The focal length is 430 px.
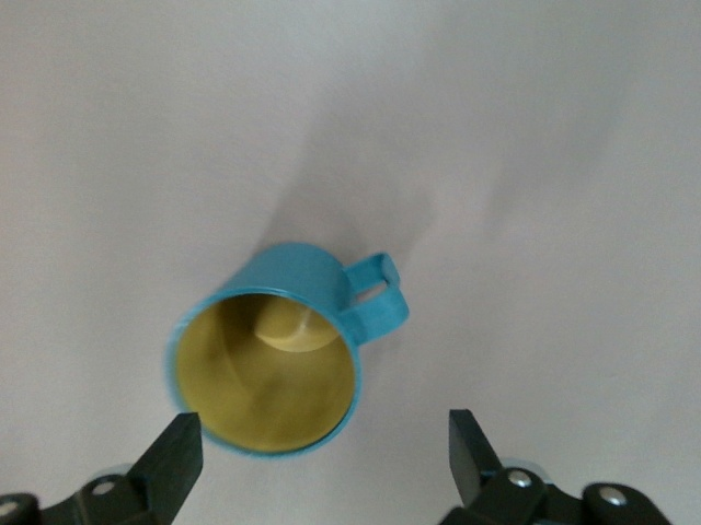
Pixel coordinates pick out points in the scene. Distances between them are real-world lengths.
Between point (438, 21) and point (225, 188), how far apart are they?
14.5 centimetres

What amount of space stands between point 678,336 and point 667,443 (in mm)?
77

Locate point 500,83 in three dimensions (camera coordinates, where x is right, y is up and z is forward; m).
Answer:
(0.077, 0.095, 0.222)

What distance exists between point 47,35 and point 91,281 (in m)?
0.137

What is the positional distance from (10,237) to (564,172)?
0.327m

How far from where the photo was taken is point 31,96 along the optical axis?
231mm

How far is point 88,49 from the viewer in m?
0.225

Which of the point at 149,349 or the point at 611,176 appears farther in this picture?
the point at 149,349

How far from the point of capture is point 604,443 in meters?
0.278

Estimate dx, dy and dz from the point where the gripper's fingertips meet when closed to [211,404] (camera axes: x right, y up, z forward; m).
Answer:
(-0.051, -0.002, 0.022)

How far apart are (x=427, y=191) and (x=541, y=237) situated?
72 mm

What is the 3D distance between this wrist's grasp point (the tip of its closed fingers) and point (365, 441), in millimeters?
138

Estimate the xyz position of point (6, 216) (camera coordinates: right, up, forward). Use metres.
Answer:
(-0.206, 0.029, 0.249)

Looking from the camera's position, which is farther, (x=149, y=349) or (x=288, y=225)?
(x=149, y=349)

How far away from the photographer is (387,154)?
0.235 metres

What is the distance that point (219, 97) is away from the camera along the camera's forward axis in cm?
23.0

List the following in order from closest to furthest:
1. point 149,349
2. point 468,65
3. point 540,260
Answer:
1. point 468,65
2. point 540,260
3. point 149,349

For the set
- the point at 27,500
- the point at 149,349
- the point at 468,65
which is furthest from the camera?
the point at 149,349

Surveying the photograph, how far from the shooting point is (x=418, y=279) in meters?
0.252

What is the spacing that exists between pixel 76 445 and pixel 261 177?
0.774 ft

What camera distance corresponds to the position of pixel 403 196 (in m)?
0.241

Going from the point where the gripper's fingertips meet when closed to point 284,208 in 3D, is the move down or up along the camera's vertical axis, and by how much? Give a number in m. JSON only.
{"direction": "up", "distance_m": 0.092}

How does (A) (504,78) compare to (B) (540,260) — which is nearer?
(A) (504,78)

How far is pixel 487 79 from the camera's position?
222 mm

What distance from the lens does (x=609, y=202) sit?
23.8 centimetres

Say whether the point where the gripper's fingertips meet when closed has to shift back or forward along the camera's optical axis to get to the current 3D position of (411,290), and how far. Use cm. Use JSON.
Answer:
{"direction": "forward", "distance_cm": 9.0}

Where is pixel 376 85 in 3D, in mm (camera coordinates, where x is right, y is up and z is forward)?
(12, 95, 225)
